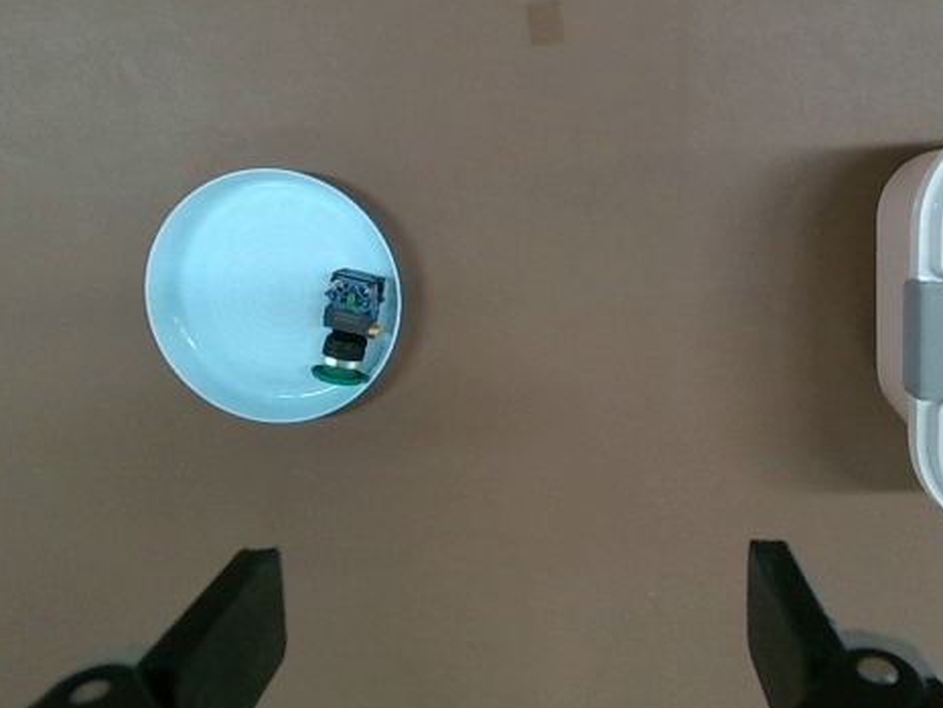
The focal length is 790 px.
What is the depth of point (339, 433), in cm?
59.5
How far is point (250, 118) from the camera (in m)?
0.563
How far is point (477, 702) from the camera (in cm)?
62.3
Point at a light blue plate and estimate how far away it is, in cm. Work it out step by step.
Pixel: (246, 252)
Edge pixels: (147, 295), (400, 295)
Span in the image = 400 - 147 = 253 px
Actual span ≈ 18.6 cm
Depth = focal length * actual span / span in the image = 790 * 18.6 / 253 = 58.1 cm
